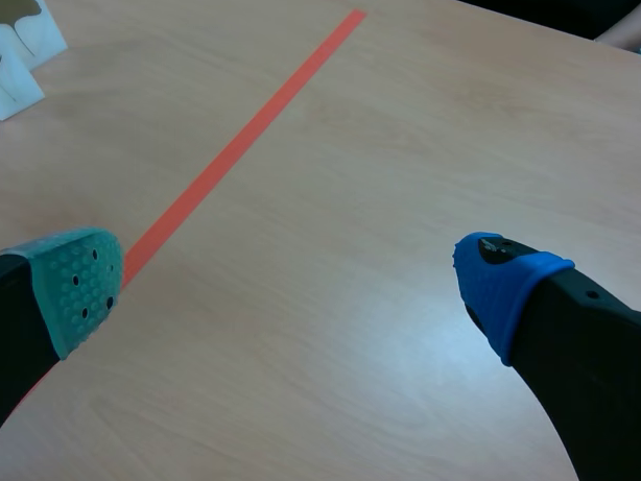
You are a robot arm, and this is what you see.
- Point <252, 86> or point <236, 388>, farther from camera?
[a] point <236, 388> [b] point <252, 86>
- b
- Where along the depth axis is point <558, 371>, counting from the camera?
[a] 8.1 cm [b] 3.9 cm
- a
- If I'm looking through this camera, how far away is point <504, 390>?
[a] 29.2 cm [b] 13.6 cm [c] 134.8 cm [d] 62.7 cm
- a
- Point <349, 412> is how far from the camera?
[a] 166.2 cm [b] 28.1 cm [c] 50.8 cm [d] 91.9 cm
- b
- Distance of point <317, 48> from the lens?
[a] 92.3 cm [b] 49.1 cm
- b
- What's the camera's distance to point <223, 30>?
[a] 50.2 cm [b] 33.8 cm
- a
